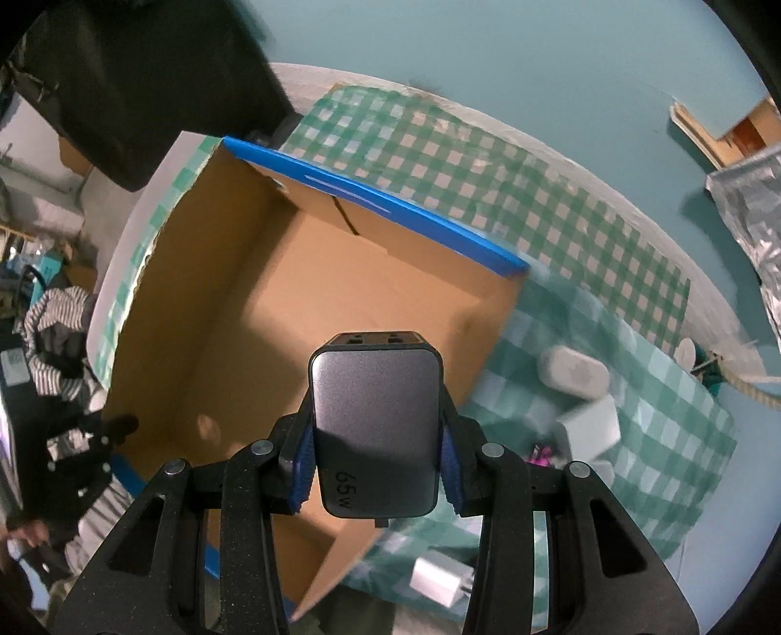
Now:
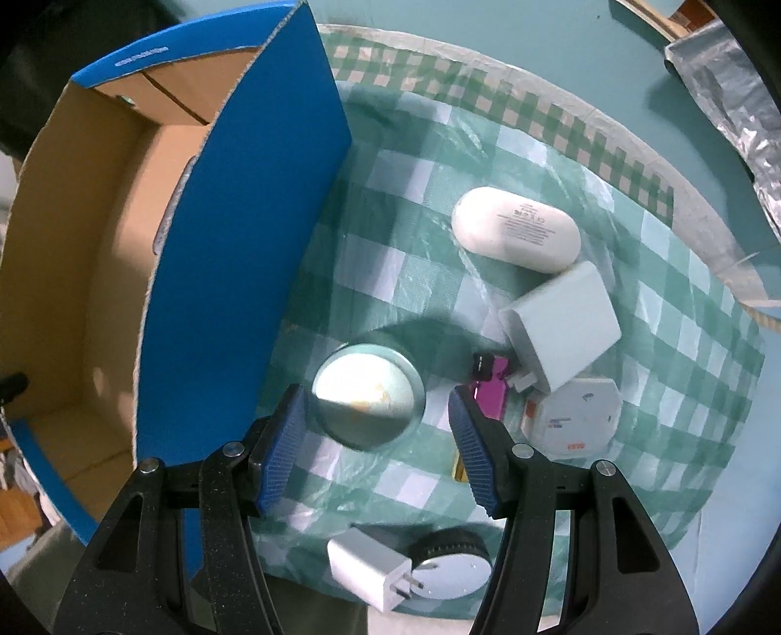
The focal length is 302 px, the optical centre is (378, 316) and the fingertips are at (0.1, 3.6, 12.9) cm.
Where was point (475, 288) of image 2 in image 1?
[541, 404]
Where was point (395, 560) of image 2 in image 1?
[464, 568]
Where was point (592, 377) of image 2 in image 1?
[597, 461]
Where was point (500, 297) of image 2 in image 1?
[554, 410]
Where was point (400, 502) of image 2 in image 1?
[468, 532]
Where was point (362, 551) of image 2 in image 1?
[443, 564]
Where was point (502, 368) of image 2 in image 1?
[547, 452]
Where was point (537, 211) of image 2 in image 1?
[587, 364]
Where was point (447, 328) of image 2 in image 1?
[520, 428]
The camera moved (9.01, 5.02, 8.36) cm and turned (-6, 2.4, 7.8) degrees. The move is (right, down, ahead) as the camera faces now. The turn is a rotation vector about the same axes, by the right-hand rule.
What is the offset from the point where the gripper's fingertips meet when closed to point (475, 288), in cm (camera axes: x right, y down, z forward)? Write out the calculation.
In image 1: (541, 404)
Lens distortion: too large to triangulate
Depth ≈ 16.4 cm
Right of the camera ≈ 5.5 cm
Down from the camera ≈ -1.6 cm
Offset = (right, down, depth) - fingertips = (5.5, -1.6, 16.4) - (0.1, 3.6, 12.9) = (5.4, -5.2, 3.5) cm
Between the fingers? no
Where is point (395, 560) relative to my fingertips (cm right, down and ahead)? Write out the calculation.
In image 1: (464, 568)
Lens distortion: too large to triangulate
Depth ≈ 13.9 cm
Right of the camera ≈ 1.0 cm
Down from the camera ≈ 14.8 cm
Offset = (right, down, depth) - fingertips = (1.0, 14.8, 13.9) - (0.1, 3.6, 12.9) = (0.9, 11.2, 1.0) cm
Between the fingers? no
